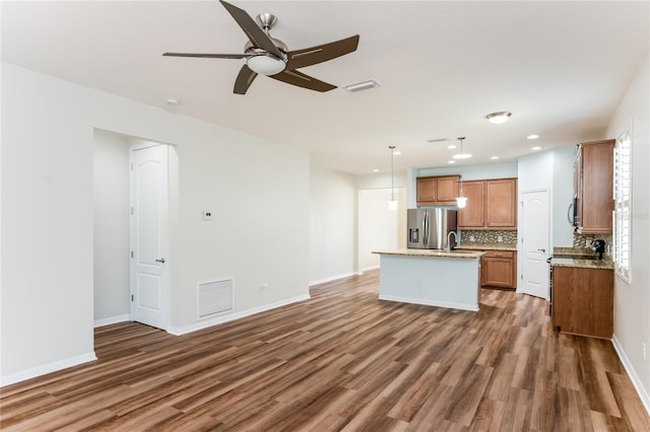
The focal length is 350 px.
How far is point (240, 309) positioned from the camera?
5219mm

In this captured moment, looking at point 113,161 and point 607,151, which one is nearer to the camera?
point 607,151

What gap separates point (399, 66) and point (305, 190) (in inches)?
152

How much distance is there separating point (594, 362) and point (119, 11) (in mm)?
5104

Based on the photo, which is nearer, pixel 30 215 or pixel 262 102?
pixel 30 215

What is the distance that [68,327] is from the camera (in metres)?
3.40

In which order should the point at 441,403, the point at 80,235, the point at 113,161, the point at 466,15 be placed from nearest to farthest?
1. the point at 466,15
2. the point at 441,403
3. the point at 80,235
4. the point at 113,161

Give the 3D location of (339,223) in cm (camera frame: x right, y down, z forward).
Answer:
(38, 20, 902)

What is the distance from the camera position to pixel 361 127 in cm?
489

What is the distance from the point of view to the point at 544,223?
6539 millimetres

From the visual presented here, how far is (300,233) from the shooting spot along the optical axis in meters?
6.50

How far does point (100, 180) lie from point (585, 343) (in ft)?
21.5

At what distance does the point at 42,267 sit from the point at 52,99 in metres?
1.58

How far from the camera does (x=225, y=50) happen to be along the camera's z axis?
274 cm

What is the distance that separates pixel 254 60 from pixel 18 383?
11.2 feet

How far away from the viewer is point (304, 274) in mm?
6582

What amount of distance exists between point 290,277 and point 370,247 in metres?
4.59

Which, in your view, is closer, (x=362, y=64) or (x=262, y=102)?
(x=362, y=64)

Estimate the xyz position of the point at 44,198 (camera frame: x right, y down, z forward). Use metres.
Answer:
(-2.63, -0.17, 3.25)

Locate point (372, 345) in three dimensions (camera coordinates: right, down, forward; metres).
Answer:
(0.55, 1.51, 4.05)

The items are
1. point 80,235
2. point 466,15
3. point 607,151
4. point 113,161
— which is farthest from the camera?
point 113,161

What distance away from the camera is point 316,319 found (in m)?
5.11

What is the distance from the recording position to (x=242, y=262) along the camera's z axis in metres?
5.29
